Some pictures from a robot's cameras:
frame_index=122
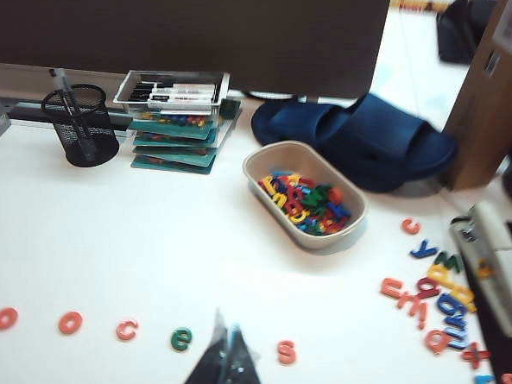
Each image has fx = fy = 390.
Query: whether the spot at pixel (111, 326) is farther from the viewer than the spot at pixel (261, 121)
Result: no
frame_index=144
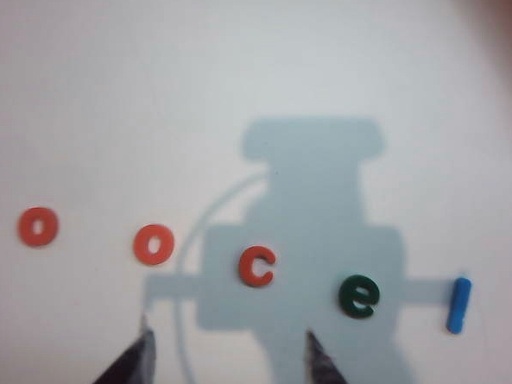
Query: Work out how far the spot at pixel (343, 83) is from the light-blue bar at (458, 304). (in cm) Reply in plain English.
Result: The distance is about 15.0 cm.
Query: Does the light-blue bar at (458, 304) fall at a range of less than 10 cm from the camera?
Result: no
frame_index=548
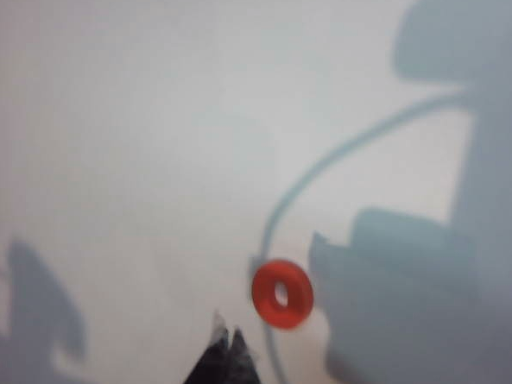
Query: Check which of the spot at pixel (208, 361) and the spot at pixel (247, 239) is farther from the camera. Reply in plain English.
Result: The spot at pixel (247, 239) lies farther out.
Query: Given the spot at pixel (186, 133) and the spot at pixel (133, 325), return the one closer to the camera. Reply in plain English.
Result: Pretty sure it's the spot at pixel (186, 133).
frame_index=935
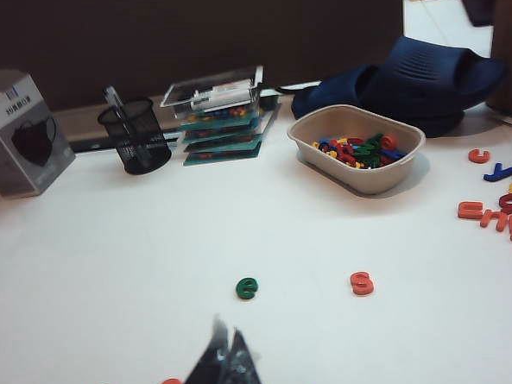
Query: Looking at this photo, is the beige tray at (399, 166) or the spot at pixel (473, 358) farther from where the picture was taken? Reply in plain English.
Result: The beige tray at (399, 166) is deeper.
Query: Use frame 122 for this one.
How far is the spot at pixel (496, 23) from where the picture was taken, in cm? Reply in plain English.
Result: Looks like 45.6 cm.
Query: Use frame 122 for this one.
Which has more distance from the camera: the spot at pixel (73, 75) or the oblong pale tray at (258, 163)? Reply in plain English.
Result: The spot at pixel (73, 75) is the farther one.
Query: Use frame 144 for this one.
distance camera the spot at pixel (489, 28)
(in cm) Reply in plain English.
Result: Close to 24.6 cm.
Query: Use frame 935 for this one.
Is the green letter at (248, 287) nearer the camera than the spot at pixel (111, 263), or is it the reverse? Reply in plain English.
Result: The nearer one is the green letter at (248, 287).
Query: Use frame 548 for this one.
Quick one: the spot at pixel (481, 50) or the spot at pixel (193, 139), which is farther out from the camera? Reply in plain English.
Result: Farther: the spot at pixel (193, 139)
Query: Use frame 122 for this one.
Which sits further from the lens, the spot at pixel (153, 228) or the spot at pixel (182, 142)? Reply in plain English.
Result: Looks like the spot at pixel (182, 142).
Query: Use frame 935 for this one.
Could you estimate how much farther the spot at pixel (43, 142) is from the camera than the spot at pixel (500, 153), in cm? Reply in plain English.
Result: 22.2 cm farther.
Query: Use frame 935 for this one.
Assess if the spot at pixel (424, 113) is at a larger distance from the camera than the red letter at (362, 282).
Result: yes
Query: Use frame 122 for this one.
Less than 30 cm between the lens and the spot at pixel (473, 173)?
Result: no
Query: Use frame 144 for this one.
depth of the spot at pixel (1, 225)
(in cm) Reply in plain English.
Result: The spot at pixel (1, 225) sits about 25.8 cm away.
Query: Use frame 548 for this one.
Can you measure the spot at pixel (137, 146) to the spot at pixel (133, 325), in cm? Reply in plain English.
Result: Straight line: 9.1 cm.
